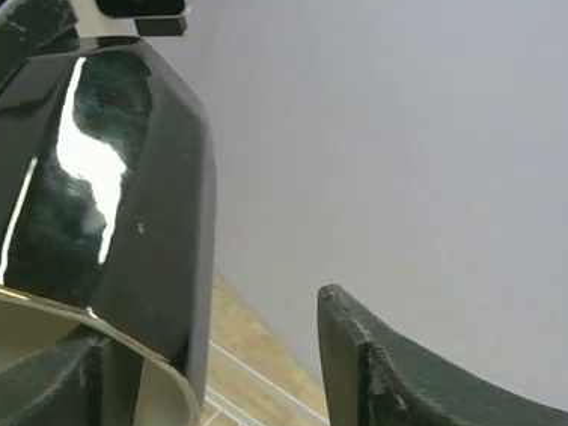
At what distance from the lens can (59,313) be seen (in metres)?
0.10

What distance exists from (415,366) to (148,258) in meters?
0.06

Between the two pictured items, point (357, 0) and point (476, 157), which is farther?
point (357, 0)

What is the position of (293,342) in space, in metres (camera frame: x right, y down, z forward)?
(0.011, 0.180, 0.821)

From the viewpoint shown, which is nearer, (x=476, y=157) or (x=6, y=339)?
(x=6, y=339)

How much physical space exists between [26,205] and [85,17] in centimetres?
16.6

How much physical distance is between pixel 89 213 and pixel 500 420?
0.282 ft

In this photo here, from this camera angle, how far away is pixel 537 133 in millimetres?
580

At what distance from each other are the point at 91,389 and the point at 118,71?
9.0 cm

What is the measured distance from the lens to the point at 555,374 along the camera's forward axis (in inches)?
23.00

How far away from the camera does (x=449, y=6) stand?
62.8cm

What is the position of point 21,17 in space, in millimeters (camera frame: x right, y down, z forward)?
(-93, -70, 205)

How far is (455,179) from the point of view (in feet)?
2.10

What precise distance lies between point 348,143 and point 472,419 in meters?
0.67

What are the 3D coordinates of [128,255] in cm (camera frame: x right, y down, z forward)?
(-3.2, 0.9, 12.0)

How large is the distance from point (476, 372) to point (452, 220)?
16.4 cm

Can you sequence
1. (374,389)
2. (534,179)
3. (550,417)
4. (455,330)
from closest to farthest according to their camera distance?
(550,417) < (374,389) < (534,179) < (455,330)

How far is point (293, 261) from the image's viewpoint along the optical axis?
80.9 cm

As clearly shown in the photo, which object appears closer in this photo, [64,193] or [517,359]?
[64,193]

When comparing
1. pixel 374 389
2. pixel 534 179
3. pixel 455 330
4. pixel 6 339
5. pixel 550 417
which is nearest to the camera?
pixel 550 417

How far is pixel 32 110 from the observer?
137 mm

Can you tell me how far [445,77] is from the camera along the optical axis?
2.091 feet

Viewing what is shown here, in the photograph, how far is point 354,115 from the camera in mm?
720
